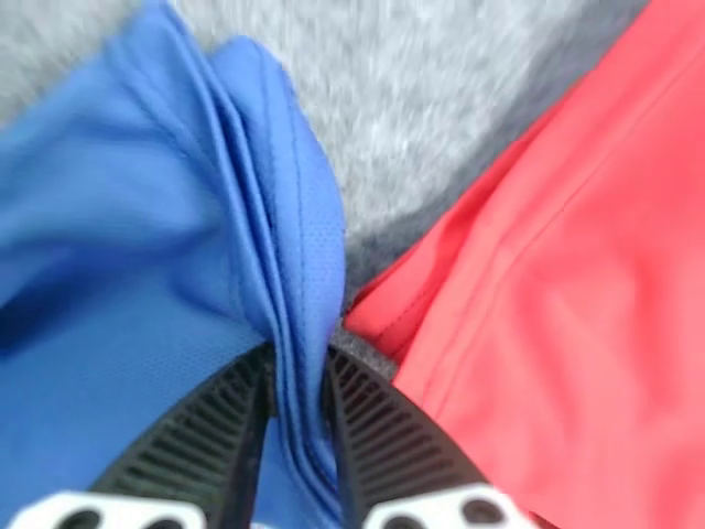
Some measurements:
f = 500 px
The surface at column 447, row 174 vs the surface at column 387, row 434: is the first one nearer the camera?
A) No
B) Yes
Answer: A
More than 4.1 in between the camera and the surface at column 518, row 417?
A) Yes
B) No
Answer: A
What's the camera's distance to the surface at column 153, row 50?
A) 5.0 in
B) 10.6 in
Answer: A
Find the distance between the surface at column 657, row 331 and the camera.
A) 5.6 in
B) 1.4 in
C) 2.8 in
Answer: A
